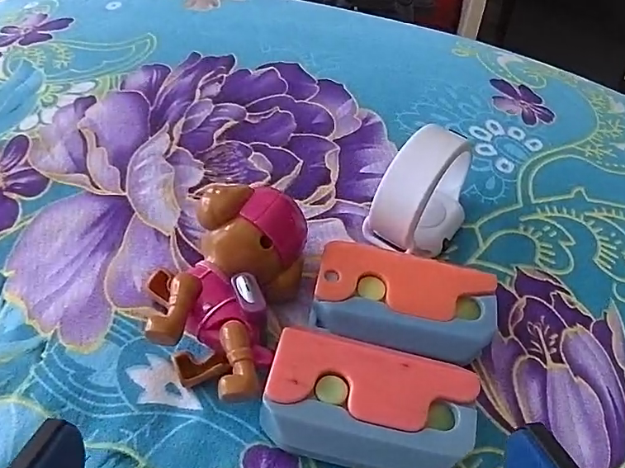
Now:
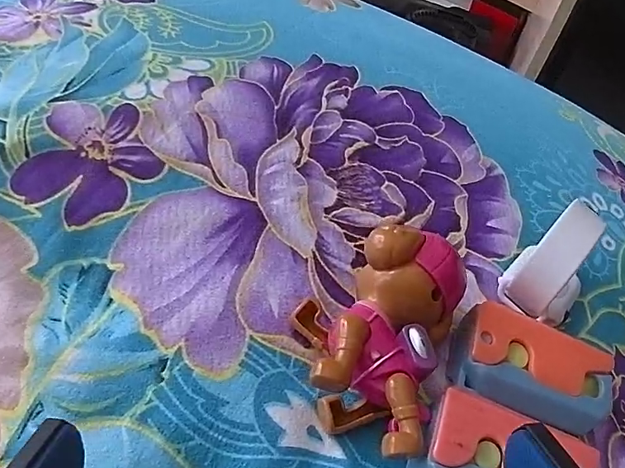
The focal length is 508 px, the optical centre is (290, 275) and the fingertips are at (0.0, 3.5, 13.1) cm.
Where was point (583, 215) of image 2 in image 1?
[434, 139]
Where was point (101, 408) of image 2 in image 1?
out of view
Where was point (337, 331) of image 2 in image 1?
[171, 291]
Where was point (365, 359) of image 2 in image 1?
[198, 312]
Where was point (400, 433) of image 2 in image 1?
[232, 375]
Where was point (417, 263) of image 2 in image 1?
[241, 216]
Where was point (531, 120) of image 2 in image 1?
[418, 65]
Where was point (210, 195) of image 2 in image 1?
[86, 197]
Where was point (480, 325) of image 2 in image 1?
[325, 265]
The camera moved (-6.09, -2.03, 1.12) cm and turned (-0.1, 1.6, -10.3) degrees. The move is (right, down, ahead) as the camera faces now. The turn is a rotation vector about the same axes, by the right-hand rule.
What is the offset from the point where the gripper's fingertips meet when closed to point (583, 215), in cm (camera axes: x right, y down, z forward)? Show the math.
Same point in image 1: (434, 139)
Lens distortion: too large to triangulate
Depth by eye: about 18.5 cm
Right of the camera: about 12.2 cm
Down from the camera: about -2.5 cm
From the fingertips = (right, down, depth) - fingertips = (12.2, -2.5, 18.5) - (0.0, 3.5, 13.1) = (12.2, -6.0, 5.4) cm
Between the fingers? no
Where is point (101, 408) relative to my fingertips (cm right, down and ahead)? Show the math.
Same point in image 1: out of view, so can't triangulate
Depth by eye: about 14.9 cm
Right of the camera: about -6.0 cm
Down from the camera: about 4.2 cm
From the fingertips = (right, down, depth) - fingertips = (-6.0, 4.2, 14.9) - (0.0, 3.5, 13.1) = (-6.0, 0.7, 1.8) cm
Between the fingers? no
